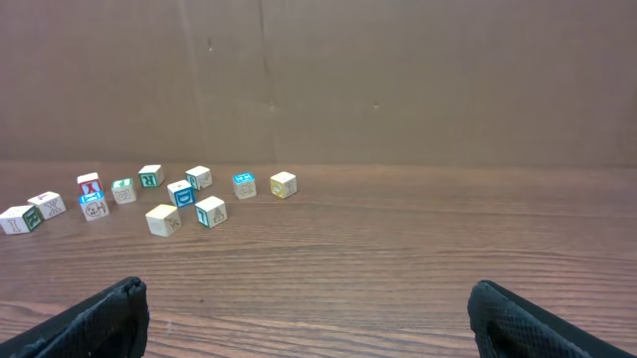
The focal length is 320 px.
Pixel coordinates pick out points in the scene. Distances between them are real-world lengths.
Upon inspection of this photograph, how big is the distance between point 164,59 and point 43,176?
1.134 feet

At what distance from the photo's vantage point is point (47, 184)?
23.86 inches

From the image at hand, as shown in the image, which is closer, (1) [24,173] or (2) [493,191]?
(2) [493,191]

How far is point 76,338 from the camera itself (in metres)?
0.067

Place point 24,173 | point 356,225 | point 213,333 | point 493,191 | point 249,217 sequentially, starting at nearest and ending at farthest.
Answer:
point 213,333
point 356,225
point 249,217
point 493,191
point 24,173

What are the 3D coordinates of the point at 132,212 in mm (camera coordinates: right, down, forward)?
(-286, 54, 502)

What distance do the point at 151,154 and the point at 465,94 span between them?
63.6 centimetres

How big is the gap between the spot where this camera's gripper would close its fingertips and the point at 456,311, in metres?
0.273

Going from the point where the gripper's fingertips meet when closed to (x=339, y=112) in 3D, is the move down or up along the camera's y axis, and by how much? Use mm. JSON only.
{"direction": "up", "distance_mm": 155}

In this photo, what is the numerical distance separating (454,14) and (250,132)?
1.346 ft

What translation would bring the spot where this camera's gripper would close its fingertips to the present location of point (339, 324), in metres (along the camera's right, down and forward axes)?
(0.023, 0.104, 0.209)

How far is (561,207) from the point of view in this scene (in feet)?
1.531

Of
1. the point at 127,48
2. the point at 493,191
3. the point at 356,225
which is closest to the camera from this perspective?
the point at 356,225

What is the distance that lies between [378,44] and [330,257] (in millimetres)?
365

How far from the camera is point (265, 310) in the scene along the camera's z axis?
0.322 m

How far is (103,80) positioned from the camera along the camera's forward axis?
638 millimetres

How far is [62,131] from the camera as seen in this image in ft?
2.313

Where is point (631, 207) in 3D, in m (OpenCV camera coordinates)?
(0.456, 0.043, 0.462)

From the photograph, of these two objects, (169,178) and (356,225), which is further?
(169,178)

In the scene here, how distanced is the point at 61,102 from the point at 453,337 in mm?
824

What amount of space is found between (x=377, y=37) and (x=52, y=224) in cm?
58.8

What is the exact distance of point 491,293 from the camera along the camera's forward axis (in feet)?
0.277

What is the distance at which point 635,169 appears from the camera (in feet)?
1.866

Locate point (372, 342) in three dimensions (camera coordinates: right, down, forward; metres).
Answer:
(0.051, 0.146, 0.285)

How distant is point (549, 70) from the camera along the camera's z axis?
0.524 m

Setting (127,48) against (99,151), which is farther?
(99,151)

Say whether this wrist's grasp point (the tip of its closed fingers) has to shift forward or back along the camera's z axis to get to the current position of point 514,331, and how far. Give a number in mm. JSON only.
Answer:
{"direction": "back", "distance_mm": 20}
